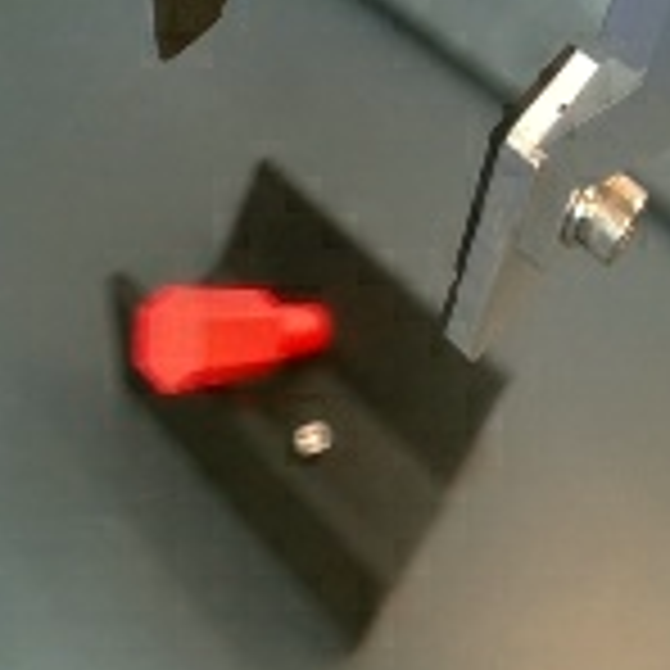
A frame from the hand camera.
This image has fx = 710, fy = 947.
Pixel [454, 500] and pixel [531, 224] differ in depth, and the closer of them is pixel [531, 224].
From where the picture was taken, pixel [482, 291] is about 4.8 inches away.
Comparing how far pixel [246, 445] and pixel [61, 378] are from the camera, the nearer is pixel [246, 445].
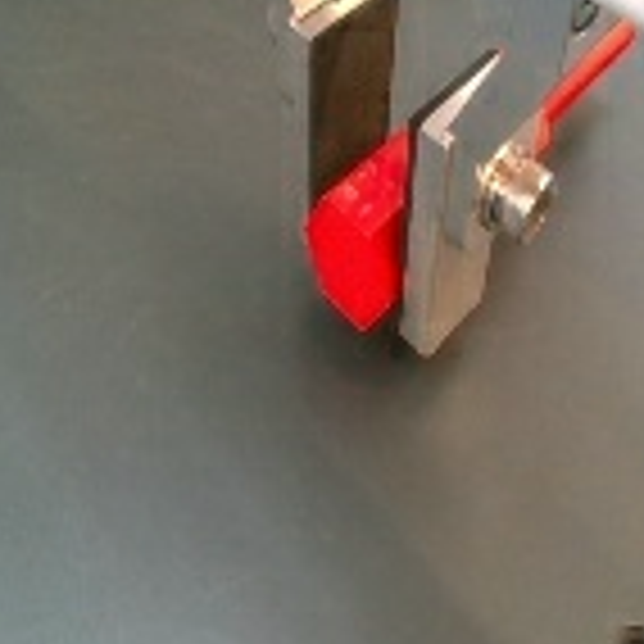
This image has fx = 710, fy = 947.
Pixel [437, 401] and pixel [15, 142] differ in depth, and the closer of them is pixel [437, 401].
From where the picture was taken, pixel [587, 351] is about 6.0 inches away.
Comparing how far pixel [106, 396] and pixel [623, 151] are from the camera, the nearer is pixel [106, 396].
